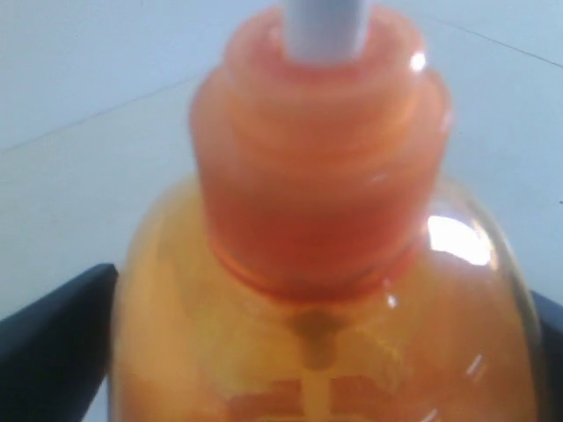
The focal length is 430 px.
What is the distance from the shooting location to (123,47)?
1.558ft

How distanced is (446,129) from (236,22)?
28.4 centimetres

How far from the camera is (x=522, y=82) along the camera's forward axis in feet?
1.555

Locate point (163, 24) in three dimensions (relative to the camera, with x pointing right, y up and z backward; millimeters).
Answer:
(-130, 186, -486)

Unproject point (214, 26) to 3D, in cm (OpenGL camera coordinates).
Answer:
(-7.9, 19.8, -52.3)

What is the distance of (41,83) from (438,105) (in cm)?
41.4

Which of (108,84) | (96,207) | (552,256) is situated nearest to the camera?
(552,256)

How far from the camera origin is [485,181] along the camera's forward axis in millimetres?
370

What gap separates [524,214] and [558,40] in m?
0.316

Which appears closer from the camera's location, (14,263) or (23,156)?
(14,263)

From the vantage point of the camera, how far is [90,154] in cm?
45.1

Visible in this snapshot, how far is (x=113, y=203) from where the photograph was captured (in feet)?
1.292

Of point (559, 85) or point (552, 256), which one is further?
point (559, 85)

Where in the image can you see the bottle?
(317, 219)

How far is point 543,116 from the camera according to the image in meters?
0.427

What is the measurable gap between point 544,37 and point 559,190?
11.07 inches

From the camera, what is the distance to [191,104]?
0.497 metres

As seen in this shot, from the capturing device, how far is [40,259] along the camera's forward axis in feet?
1.160
